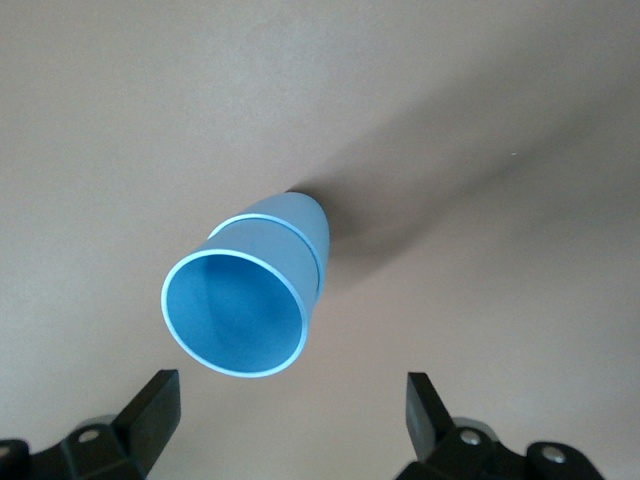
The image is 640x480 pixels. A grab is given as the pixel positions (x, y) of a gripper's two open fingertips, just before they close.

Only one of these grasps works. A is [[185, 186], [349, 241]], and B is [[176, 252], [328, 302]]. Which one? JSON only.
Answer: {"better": "B", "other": "slips"}

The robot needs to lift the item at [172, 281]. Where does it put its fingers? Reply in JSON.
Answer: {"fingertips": [[179, 246], [318, 331]]}

